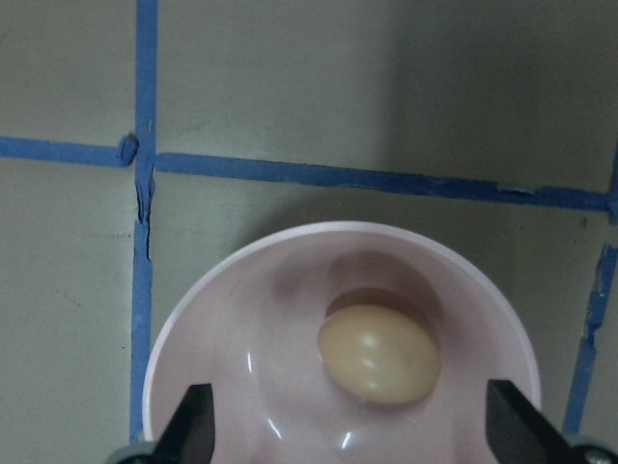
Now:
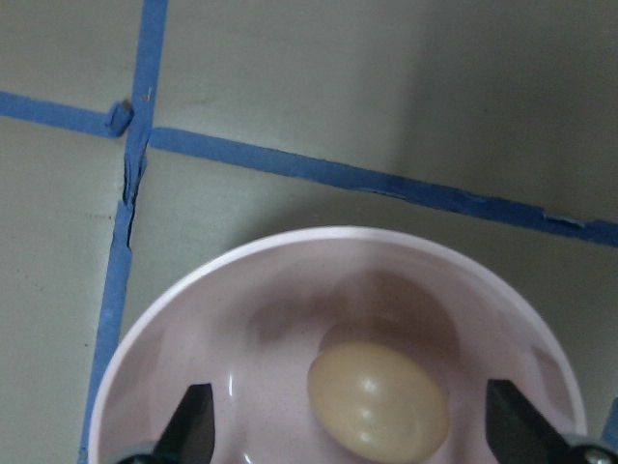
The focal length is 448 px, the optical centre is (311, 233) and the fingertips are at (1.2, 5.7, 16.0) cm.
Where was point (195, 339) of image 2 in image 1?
[215, 330]
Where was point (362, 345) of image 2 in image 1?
[361, 309]
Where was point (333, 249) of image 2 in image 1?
[321, 241]
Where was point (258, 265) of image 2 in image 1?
[259, 260]
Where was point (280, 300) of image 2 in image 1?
[283, 286]
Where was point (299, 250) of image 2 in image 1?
[291, 245]
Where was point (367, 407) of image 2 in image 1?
[370, 360]
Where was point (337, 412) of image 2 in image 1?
[345, 367]
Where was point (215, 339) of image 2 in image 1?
[233, 327]
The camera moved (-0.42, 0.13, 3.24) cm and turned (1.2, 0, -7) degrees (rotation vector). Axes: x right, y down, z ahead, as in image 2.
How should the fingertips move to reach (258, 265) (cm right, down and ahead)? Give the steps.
In image 1: (259, 260)
Lens distortion: small
Without the rotation = (259, 260) rotated by (-1.2, 0, 7) degrees = (255, 263)
Shift in x = 255 - 258 = -3 px, too small to triangulate
Depth ≈ 16.7 cm
Right of the camera = (x - centre x) × depth / focal length = (258 - 311) × 16.7 / 448 = -2.0 cm
Down from the camera = (y - centre y) × depth / focal length = (265 - 233) × 16.7 / 448 = 1.2 cm
Offset = (right, down, depth) - fingertips = (-2.0, 1.2, 16.7) - (1.2, 5.7, 16.0) = (-3.2, -4.5, 0.7) cm
Between the fingers? no
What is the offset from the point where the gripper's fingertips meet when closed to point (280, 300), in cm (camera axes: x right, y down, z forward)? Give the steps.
In image 1: (283, 286)
Lens distortion: small
Without the rotation = (283, 286) rotated by (-1.2, 0, 7) degrees = (276, 292)
Shift in y = 292 - 300 = -8 px, too small to triangulate
Depth ≈ 18.7 cm
Right of the camera = (x - centre x) × depth / focal length = (280 - 311) × 18.7 / 448 = -1.3 cm
Down from the camera = (y - centre y) × depth / focal length = (300 - 233) × 18.7 / 448 = 2.8 cm
Offset = (right, down, depth) - fingertips = (-1.3, 2.8, 18.7) - (1.2, 5.7, 16.0) = (-2.5, -2.9, 2.7) cm
Between the fingers? no
